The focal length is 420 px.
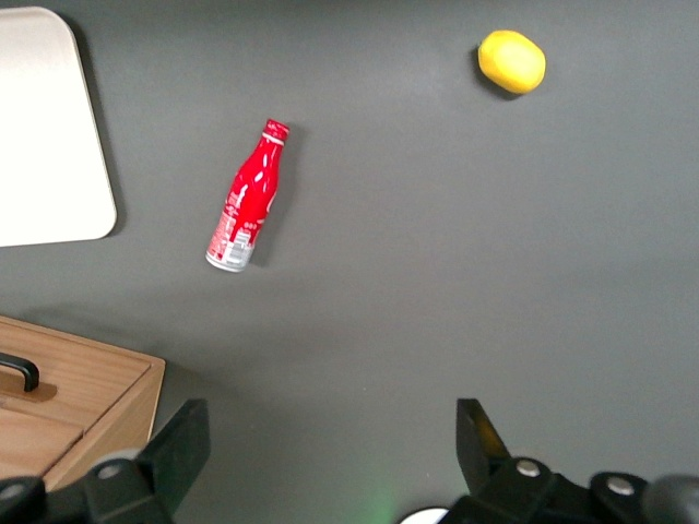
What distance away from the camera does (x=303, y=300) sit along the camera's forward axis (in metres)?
0.57

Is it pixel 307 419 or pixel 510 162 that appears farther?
pixel 307 419

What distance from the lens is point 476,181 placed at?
533mm

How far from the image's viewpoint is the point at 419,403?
2.008 feet

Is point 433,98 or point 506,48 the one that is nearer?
point 506,48

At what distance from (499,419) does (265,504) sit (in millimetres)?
385

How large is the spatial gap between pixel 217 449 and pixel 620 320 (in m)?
0.61

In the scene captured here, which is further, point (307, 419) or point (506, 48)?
point (307, 419)

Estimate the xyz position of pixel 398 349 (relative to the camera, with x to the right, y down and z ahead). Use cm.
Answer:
(6.1, 12.3, 59.1)

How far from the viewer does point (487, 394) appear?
0.61 m

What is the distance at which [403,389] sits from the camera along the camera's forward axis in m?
0.61

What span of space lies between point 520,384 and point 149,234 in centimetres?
55.4

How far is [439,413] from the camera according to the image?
61.6 centimetres

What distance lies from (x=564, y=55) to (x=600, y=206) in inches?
7.55

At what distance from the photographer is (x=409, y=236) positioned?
55.1cm

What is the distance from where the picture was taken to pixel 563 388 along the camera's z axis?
0.61m

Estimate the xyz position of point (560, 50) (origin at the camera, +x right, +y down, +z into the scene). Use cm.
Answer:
(24.2, -24.9, 49.0)

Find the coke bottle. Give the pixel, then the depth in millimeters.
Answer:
(246, 212), 498 millimeters
